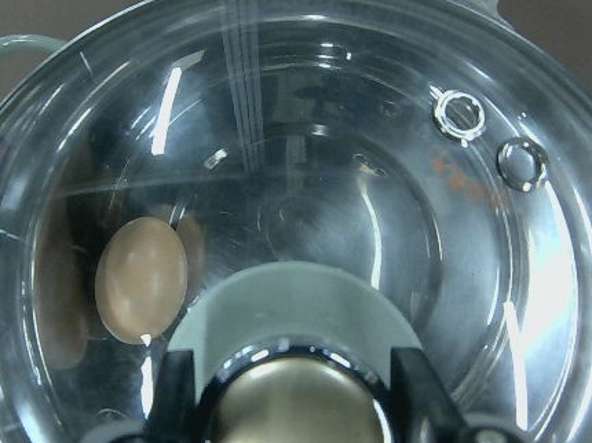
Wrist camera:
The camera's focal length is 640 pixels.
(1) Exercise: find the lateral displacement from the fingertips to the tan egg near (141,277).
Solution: Left by 5.8 centimeters.
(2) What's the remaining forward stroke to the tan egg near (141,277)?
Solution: 12.0 centimeters.
